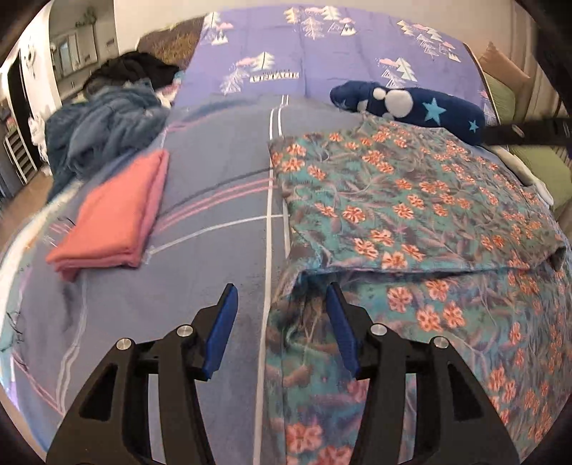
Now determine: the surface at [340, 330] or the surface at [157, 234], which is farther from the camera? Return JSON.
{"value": "surface at [157, 234]"}
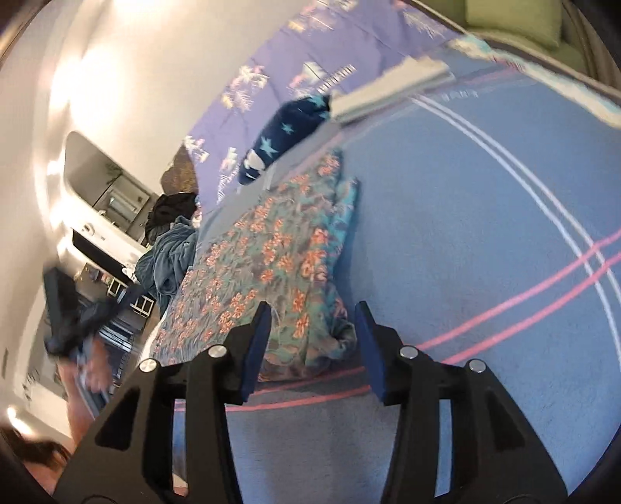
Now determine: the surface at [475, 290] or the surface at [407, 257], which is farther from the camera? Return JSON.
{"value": "surface at [407, 257]"}
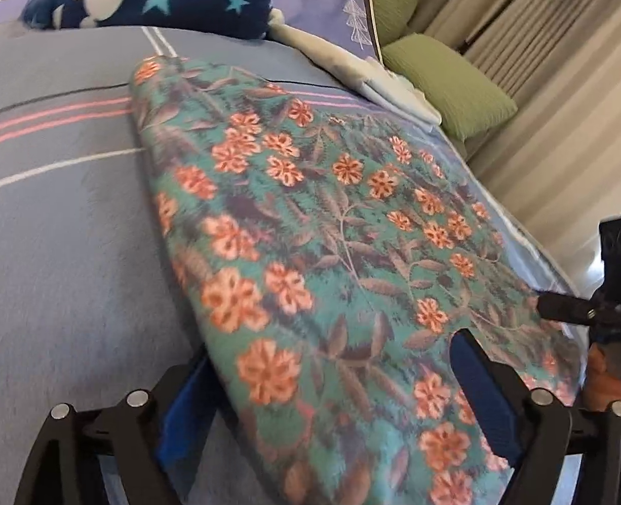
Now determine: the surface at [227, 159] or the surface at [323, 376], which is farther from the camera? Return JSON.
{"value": "surface at [227, 159]"}
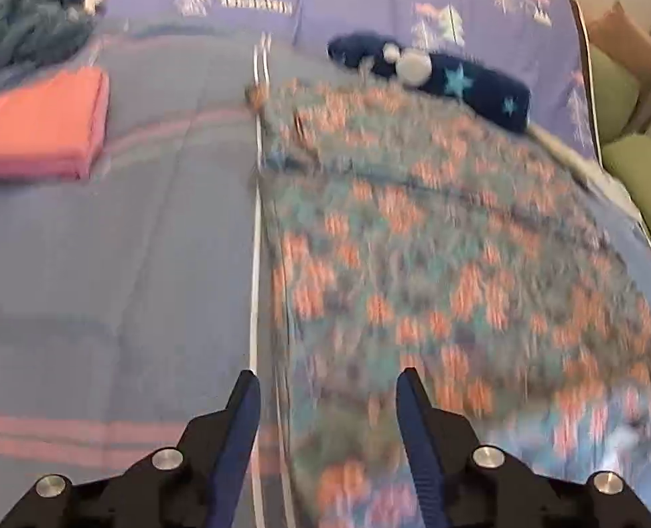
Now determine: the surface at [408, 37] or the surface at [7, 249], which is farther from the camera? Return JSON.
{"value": "surface at [408, 37]"}
